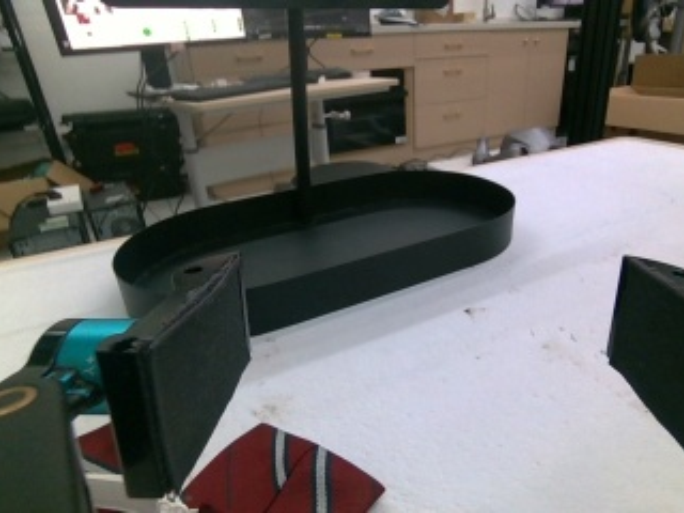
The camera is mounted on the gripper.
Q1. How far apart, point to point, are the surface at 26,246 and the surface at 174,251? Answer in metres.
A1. Approximately 1.187 m

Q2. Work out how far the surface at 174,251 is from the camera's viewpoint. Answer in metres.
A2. Approximately 0.373 m

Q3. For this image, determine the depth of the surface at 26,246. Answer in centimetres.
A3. Approximately 132.0 cm

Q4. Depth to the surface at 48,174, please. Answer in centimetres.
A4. Approximately 225.8 cm

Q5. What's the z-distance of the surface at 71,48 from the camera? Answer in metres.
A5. Approximately 1.429 m

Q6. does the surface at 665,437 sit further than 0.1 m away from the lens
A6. Yes

